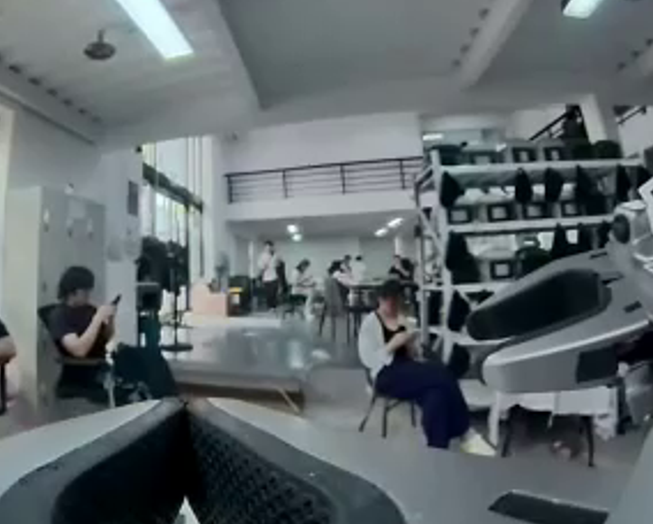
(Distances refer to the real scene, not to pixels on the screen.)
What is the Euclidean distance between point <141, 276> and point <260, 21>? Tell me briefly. Roughly 3.48m in a straight line.
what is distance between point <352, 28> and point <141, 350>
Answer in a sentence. I get 2.77m.
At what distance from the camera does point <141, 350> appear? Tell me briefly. Roughly 1.97m from the viewpoint.
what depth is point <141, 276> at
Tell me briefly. Depth: 4.16m.
